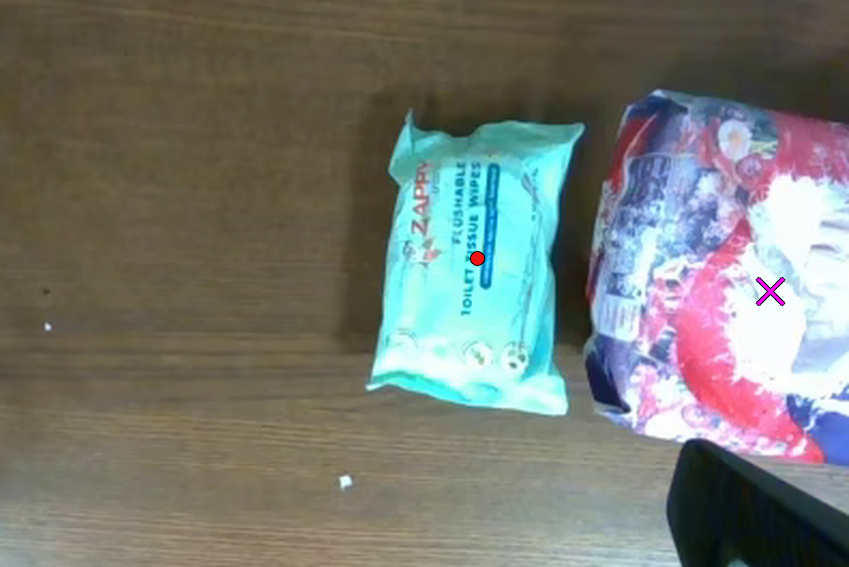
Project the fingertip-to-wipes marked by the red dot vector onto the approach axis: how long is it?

176 millimetres

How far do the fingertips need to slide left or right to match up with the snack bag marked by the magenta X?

163 millimetres right

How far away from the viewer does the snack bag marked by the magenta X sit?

257 millimetres

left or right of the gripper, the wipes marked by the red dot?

right

